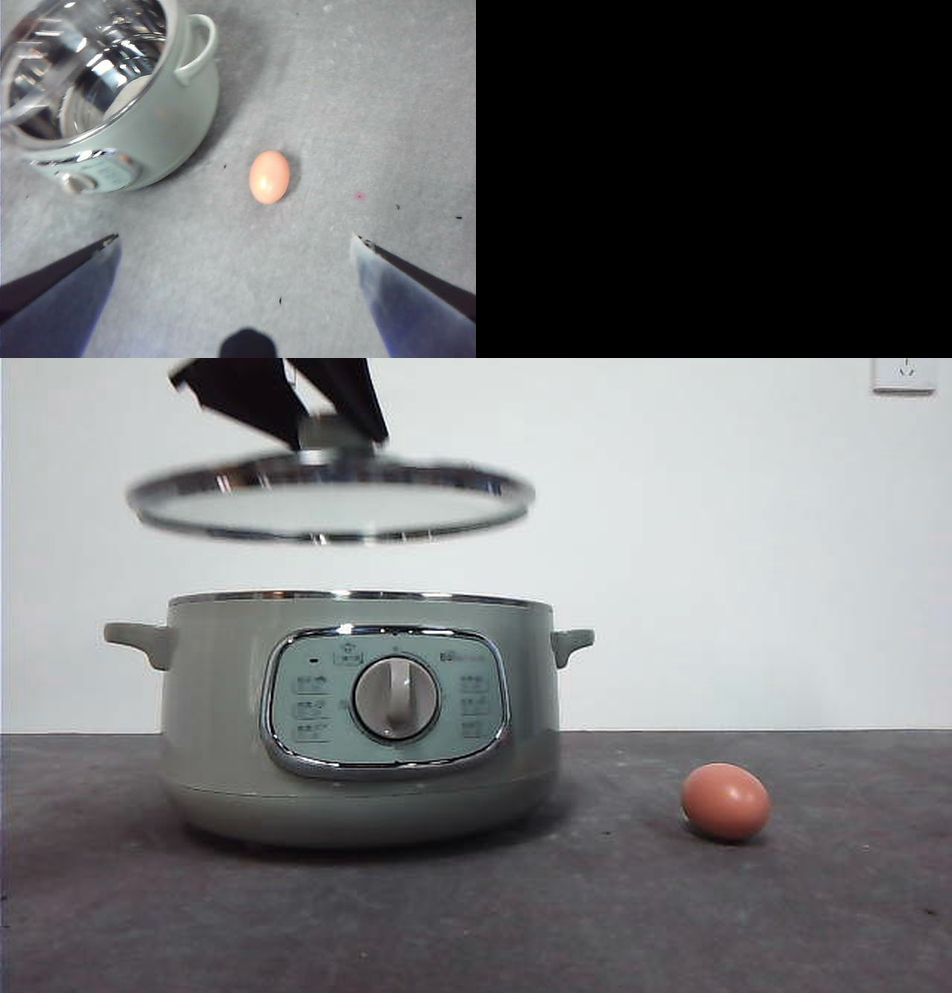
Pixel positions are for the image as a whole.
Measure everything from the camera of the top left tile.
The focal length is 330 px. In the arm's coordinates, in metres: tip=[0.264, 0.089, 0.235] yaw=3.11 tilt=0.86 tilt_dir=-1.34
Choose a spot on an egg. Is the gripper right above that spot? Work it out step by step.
Egg: pixel (269, 176)
Where the gripper would land: (305, 300)
Offset right in the image ≈ -0.024 m
Offset up in the image ≈ 0.115 m
Image right, in the arm's axes = (cos(yaw), sin(yaw)) = (cos(3.11), sin(3.11)) = (-1.000, 0.032)
Image up, in the arm's axes = (-sin(yaw), cos(yaw)) = (-0.032, -1.000)
Move = offset right × image right + offset up × image up = -0.024 × (-1.000, 0.032) + 0.115 × (-0.032, -1.000) = (0.020, -0.116) m
New position = tip + move = (0.264, 0.089) + (0.020, -0.116) = (0.284, -0.027) m
Length of the move = √(0.020² + (-0.116)²) = 0.118 m
Lined up (within 0.02 m)? 0.118 ≥ 0.02, so no
